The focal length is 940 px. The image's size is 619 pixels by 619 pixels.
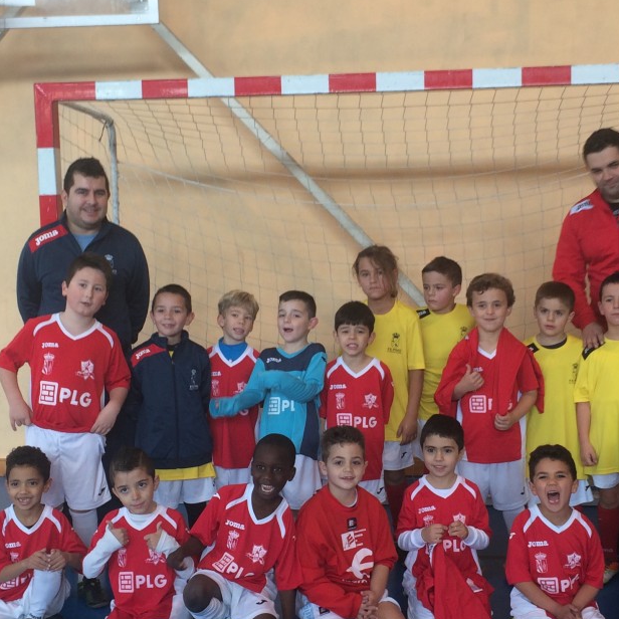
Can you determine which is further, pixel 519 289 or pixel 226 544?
pixel 519 289

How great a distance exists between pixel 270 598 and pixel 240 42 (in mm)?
3527

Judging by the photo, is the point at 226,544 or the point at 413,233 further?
the point at 413,233

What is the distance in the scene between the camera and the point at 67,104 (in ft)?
15.7

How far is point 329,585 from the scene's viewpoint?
3462mm

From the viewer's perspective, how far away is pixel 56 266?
412 centimetres

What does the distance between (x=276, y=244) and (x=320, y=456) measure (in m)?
2.03

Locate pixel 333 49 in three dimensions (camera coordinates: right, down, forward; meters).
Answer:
(0.14, -1.58, 5.71)

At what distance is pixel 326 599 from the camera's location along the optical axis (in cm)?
343

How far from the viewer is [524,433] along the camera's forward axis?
4.19 meters

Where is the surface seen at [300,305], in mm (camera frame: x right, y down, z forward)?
(-37, -15, 4124)

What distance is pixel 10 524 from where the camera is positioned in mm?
3639

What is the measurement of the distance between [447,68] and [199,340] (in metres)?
2.22

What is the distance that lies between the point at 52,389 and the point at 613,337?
2.35m

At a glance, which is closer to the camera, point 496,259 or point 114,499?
point 114,499

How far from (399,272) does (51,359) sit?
244 cm

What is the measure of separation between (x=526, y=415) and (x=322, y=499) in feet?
3.75

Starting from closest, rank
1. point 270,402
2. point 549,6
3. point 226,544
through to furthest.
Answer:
point 226,544, point 270,402, point 549,6

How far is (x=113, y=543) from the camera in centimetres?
344

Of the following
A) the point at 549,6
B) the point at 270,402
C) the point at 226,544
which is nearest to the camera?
the point at 226,544

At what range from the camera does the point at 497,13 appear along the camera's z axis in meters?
5.57

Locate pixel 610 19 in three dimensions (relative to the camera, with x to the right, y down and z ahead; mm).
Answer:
(1771, -1705, 5489)

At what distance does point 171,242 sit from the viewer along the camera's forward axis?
589 centimetres
